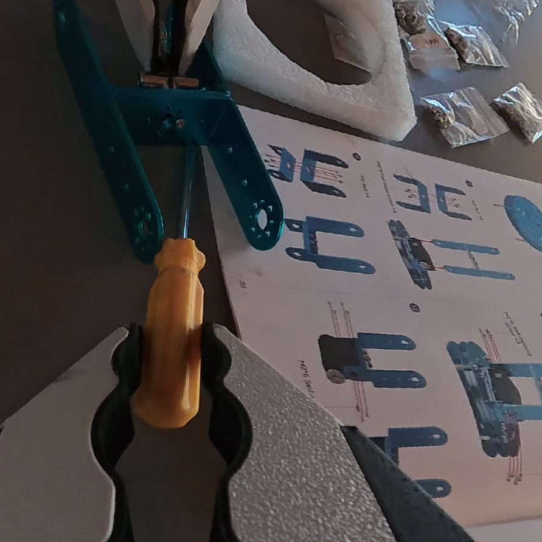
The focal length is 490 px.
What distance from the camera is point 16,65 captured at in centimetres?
20.5

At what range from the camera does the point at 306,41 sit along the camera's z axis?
329mm

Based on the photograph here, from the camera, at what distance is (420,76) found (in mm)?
379

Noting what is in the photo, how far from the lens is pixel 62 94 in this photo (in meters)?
0.21

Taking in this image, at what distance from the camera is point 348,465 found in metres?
0.08

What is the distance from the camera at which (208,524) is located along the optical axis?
0.14m

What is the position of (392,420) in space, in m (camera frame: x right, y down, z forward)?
(0.045, 0.060, 0.194)

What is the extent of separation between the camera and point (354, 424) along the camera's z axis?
184 millimetres

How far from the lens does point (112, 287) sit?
0.561ft

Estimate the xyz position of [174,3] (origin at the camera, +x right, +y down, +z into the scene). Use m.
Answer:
(-0.043, -0.103, 0.220)

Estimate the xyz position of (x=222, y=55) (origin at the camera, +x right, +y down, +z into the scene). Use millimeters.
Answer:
(-28, -100, 266)

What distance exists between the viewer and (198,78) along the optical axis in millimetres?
242
